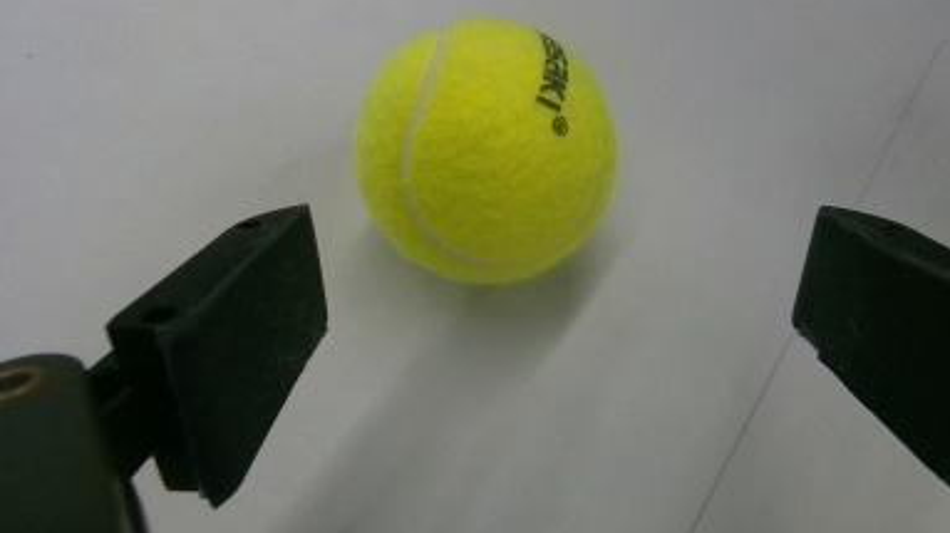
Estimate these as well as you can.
The real width of the tennis ball is roughly 5.9 centimeters.
Relative to the camera, the tennis ball sits at a depth of 10.8 centimeters.
